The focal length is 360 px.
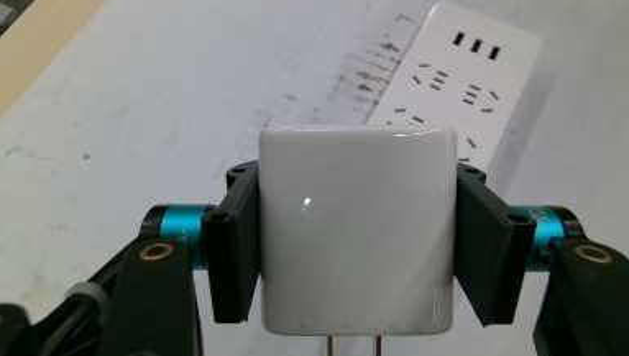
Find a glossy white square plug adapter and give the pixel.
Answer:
(353, 228)

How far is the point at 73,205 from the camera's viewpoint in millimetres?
280

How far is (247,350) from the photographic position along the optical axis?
0.24m

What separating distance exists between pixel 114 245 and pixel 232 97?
0.482 feet

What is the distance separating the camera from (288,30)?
12.50 inches

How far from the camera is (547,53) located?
0.29 metres

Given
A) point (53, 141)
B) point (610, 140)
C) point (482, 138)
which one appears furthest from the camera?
point (53, 141)

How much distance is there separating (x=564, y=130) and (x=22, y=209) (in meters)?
0.43

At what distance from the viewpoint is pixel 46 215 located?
0.28m

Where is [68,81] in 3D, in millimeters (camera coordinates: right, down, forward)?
(-220, -87, 321)

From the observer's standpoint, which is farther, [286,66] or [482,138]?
[286,66]

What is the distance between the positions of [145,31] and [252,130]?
14.9cm

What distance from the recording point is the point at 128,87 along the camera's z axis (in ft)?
1.03

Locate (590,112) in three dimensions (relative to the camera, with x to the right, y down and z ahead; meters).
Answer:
(0.214, -0.051, 0.271)

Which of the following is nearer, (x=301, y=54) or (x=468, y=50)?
(x=468, y=50)

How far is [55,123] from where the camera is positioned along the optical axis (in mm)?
307

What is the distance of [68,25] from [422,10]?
0.33m

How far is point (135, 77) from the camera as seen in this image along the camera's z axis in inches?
12.42
